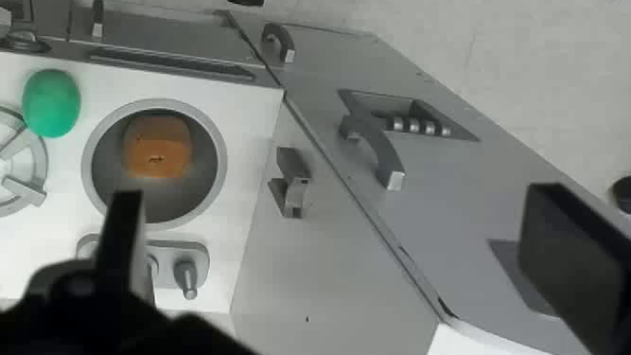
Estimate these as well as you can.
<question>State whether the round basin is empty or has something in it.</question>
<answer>Has something in it</answer>
<question>The sink @ (219, 163) — depth? Use cm.</question>
<answer>76.5</answer>
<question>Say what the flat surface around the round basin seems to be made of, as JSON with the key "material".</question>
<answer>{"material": "plastic"}</answer>
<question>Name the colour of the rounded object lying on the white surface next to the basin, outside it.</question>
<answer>Green</answer>
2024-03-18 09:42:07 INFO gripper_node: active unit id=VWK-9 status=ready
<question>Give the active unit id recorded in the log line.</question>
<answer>The active unit id is VWK-9.</answer>
